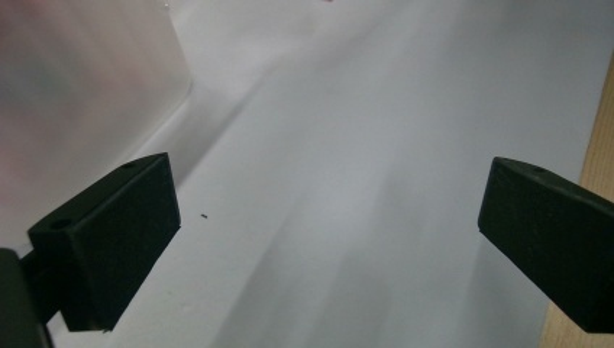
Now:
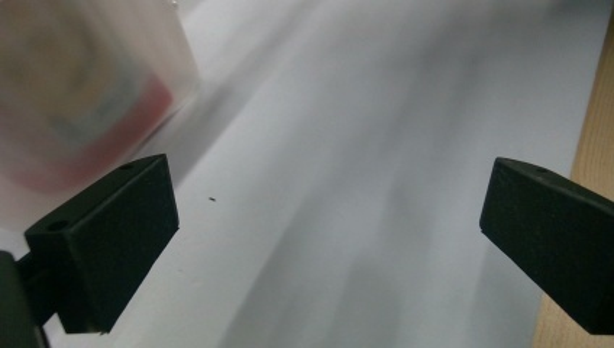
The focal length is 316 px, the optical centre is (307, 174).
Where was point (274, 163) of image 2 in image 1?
[270, 174]
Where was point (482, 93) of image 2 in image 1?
[486, 103]
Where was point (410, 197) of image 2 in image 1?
[411, 214]
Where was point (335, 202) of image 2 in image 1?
[333, 217]
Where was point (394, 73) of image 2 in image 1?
[395, 79]
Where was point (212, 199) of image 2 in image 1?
[203, 215]
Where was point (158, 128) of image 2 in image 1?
[149, 134]
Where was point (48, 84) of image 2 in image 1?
[28, 93]
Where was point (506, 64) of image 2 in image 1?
[510, 73]
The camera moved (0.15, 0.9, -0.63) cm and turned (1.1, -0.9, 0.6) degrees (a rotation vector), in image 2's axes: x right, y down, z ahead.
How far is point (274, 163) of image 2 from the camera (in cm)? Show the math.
In image 1: (270, 174)
Lens distortion: small
Without the rotation = (270, 174) rotated by (-1.1, 0.9, -0.6) degrees = (275, 180)
Parallax in y = 180 - 163 = 17 px
Pixels from centre = 180 - 174 = 6 px
Depth = (focal length * move down - pixels from centre * move ahead) / parallax = (316 * 0.9 - 6 * (-0.63)) / 17 = (284.4 - (-3.78)) / 17 = 288.18 / 17 = 17.0 cm
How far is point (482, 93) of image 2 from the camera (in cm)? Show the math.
In image 1: (486, 103)
Lens distortion: small
Without the rotation = (486, 103) rotated by (-1.1, 0.9, -0.6) degrees = (491, 107)
Parallax in y = 107 - 93 = 14 px
Pixels from centre = 107 - 174 = -67 px
Depth = (focal length * move down - pixels from centre * move ahead) / parallax = (316 * 0.9 - (-67) * (-0.63)) / 14 = (284.4 - 42.21) / 14 = 242.19 / 14 = 17.3 cm
